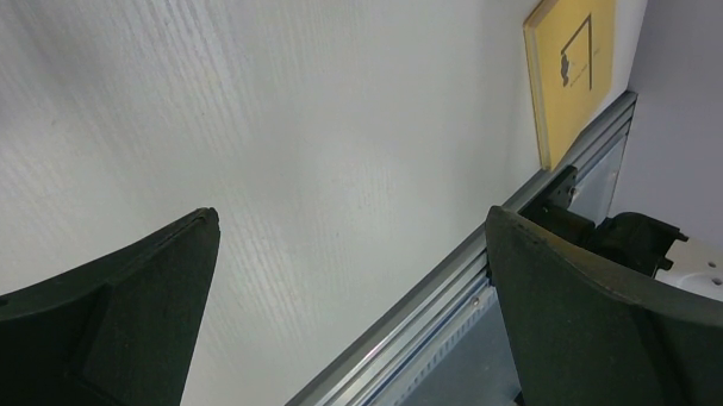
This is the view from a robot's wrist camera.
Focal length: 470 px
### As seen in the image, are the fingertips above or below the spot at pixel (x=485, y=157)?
below

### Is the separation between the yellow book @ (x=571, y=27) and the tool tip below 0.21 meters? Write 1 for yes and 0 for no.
0

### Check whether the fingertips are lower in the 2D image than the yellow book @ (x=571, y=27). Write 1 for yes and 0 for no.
1

